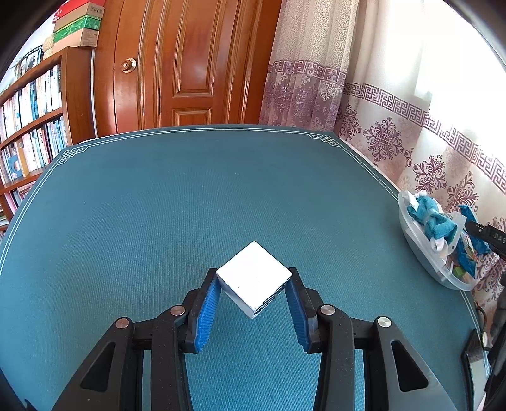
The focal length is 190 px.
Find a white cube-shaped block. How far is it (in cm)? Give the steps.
Pixel: (253, 277)
Endpoints: (233, 257), (273, 298)
Apparent size = √((273 − 233)² + (298 − 257)²) = 57 px
Actual size ≈ 3.1 cm
Distance = focal length × actual size ÷ apparent size = 190 × 3.1 ÷ 57 = 10.3 cm
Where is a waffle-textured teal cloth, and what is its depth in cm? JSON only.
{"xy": [125, 224], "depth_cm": 18.1}
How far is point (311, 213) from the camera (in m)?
0.241
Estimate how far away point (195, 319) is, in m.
0.072
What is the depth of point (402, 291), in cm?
17.0
